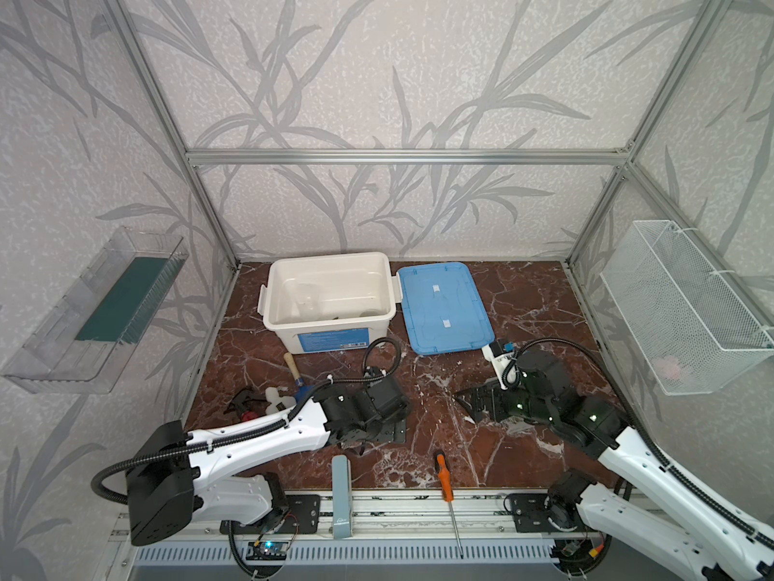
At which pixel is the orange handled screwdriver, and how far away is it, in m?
(442, 463), 0.793 m
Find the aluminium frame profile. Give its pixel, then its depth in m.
(198, 157), 0.957 m
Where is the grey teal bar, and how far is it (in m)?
(342, 466), 0.761 m
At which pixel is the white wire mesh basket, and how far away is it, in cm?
(703, 340), 62.4 cm
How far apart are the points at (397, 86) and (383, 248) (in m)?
0.522
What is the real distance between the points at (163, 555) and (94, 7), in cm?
108.2
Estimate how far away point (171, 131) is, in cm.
88.8
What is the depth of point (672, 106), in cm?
84.8
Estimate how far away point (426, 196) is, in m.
1.095
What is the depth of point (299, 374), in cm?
95.2
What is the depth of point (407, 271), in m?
1.197
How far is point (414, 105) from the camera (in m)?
0.888
